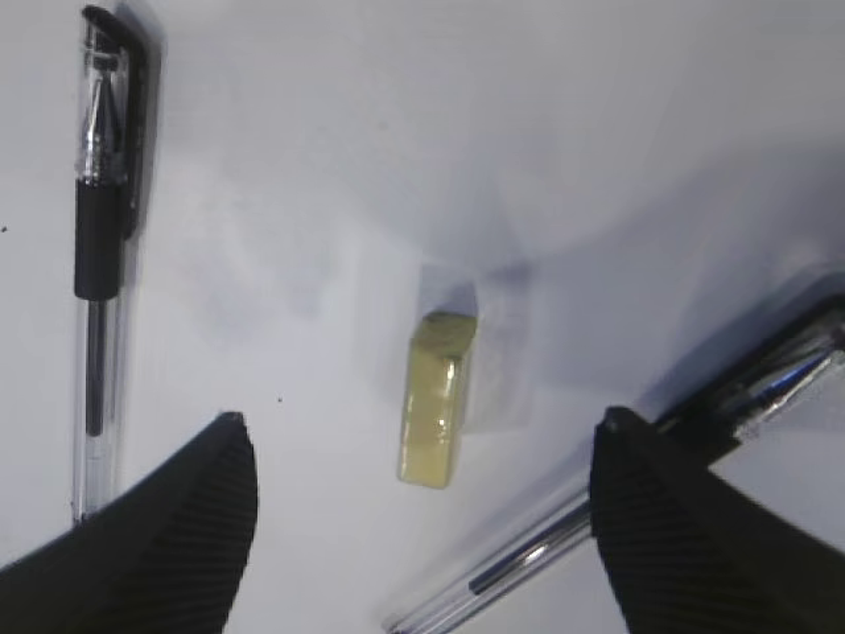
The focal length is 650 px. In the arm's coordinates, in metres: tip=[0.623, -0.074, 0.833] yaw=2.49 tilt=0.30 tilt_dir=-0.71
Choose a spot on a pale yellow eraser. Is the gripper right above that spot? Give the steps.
Pale yellow eraser: at (439, 357)
Going straight down, the gripper lands at: (436, 392)
Gap right in the picture: about 0.000 m
Gap up in the picture: about 0.008 m
Picture right, in the arm's axes = (cos(yaw), sin(yaw)) = (cos(2.49), sin(2.49)) = (-0.795, 0.606)
Picture up, in the arm's axes = (-sin(yaw), cos(yaw)) = (-0.606, -0.795)
Move = gap right * picture right + gap up * picture up = 0.000 * (-0.795, 0.606) + 0.008 * (-0.606, -0.795) = (-0.005, -0.006) m
Target = tip + move = (0.623, -0.074) + (-0.005, -0.006) = (0.618, -0.080) m
Distance to move = sqrt((-0.005)^2 + (-0.006)^2) = 0.008 m
Lined up (within 0.02 m)? 0.008 < 0.02, so yes
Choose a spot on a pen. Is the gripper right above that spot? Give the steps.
Pen: at (112, 95)
Going straight down, the gripper lands at: (436, 392)
Gap right in the picture: about -0.081 m
Gap up in the picture: about 0.054 m
Picture right, in the arm's axes = (cos(yaw), sin(yaw)) = (cos(2.49), sin(2.49)) = (-0.795, 0.606)
Picture up, in the arm's axes = (-sin(yaw), cos(yaw)) = (-0.606, -0.795)
Move = gap right * picture right + gap up * picture up = -0.081 * (-0.795, 0.606) + 0.054 * (-0.606, -0.795) = (0.032, -0.092) m
Target = tip + move = (0.623, -0.074) + (0.032, -0.092) = (0.655, -0.166) m
Distance to move = sqrt(0.032^2 + (-0.092)^2) = 0.097 m
Lined up (within 0.02 m)? 0.097 >= 0.02, so no
